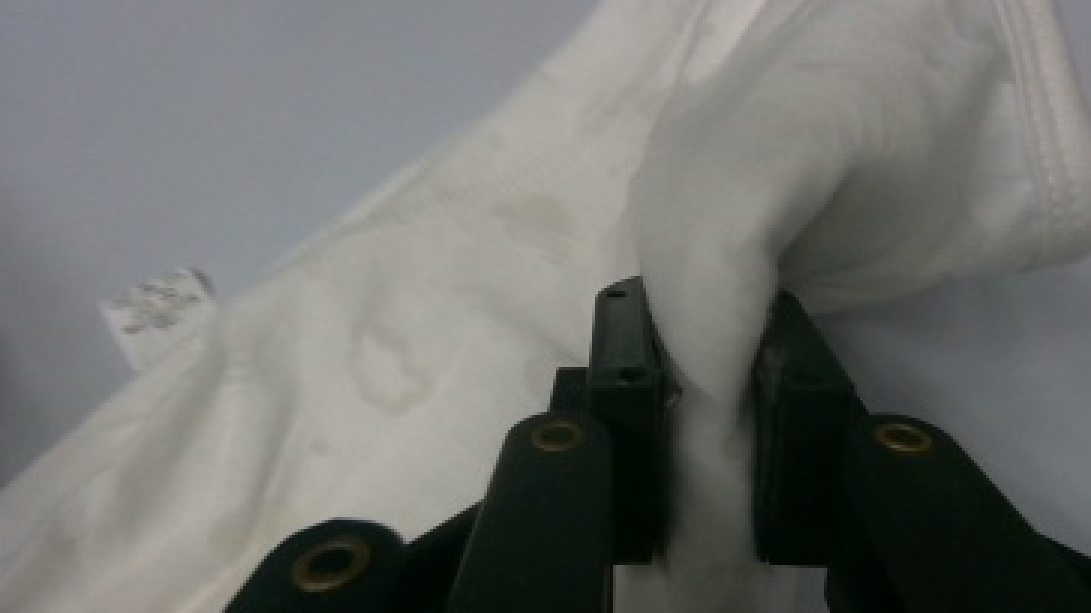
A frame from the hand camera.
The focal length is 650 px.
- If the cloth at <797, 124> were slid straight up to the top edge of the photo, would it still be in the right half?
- Yes.
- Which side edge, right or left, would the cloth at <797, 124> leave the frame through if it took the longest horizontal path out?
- Left.
